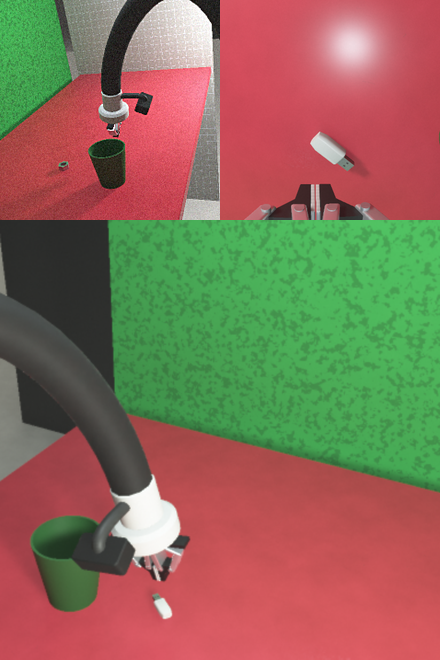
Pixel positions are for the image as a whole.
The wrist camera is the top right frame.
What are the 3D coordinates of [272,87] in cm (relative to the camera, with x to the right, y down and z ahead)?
(-4.3, -1.7, 15.8)

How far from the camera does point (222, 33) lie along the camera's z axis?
0.477ft

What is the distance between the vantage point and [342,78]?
5.89 inches

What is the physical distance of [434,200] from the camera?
182mm

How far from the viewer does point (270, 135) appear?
0.17 meters

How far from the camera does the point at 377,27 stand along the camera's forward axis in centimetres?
13.4

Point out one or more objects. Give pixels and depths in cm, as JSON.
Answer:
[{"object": "plug", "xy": [331, 151], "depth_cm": 16.1}]

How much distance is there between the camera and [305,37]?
14.2 cm

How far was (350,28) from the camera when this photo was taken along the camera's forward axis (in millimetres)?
136

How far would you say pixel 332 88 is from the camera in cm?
15.3
